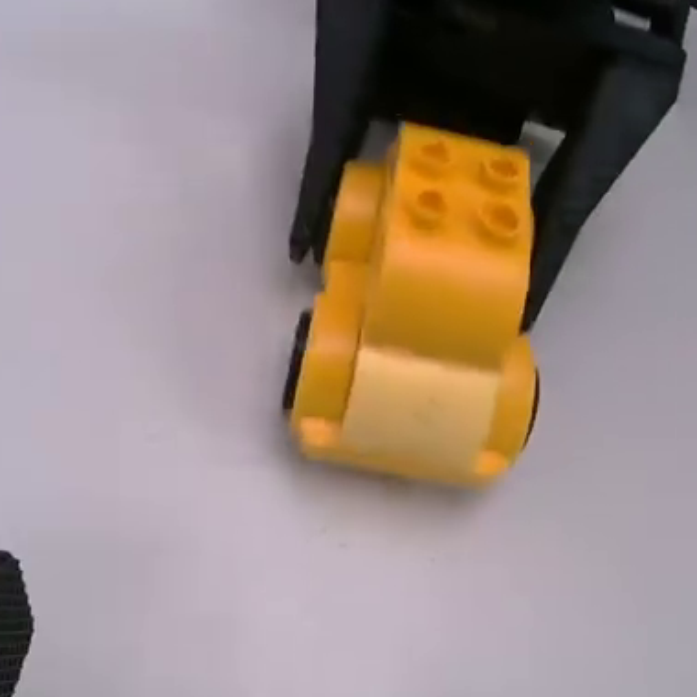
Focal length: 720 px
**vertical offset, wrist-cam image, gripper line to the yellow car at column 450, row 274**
1.6 cm up

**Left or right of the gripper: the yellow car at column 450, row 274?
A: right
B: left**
A

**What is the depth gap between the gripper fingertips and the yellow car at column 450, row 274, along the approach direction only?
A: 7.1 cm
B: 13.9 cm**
A

